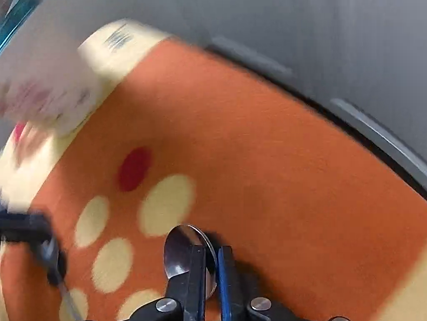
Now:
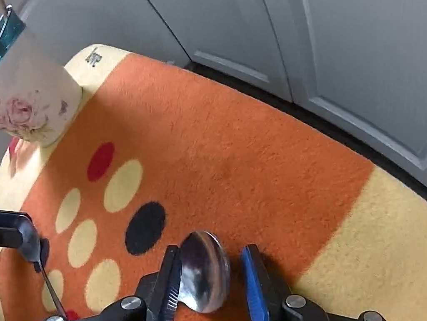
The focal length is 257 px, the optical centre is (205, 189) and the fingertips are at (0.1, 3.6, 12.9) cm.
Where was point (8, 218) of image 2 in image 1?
[21, 222]
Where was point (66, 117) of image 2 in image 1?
[87, 105]
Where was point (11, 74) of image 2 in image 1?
[25, 51]
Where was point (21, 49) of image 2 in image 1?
[39, 22]
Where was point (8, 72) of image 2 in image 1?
[22, 49]
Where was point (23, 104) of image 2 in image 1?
[37, 89]
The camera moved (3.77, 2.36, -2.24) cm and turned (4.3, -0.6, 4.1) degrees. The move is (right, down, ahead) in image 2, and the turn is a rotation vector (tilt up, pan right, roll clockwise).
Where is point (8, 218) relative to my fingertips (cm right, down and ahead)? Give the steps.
Same point in image 1: (21, 222)
Lens distortion: large, but it mostly cancels out here
With the camera's turn undone = (21, 222) rotated by (-4.3, 0.6, -4.1) degrees = (26, 255)
Parallax in y = 255 - 218 = 37 px
Pixels from centre = 255 - 189 = 66 px
Depth = (focal length * move down - pixels from centre * move ahead) / parallax = (257 * 2.36 - 66 * (-2.24)) / 37 = (606.52 - (-147.84)) / 37 = 754.36 / 37 = 20.4 cm
Right of the camera ~ -20.0 cm
Down from the camera ~ 3.0 cm
Offset = (right, down, depth) - fingertips = (-20.0, 3.0, 20.4) - (0.1, 3.6, 12.9) = (-20.1, -0.6, 7.5) cm
Between the fingers? no
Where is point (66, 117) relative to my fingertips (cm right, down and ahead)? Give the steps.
Same point in image 1: (87, 105)
Lens distortion: too large to triangulate
Estimated depth ~ 24.6 cm
Right of the camera ~ -15.3 cm
Down from the camera ~ -8.0 cm
Offset = (right, down, depth) - fingertips = (-15.3, -8.0, 24.6) - (0.1, 3.6, 12.9) = (-15.4, -11.6, 11.7) cm
Between the fingers? no
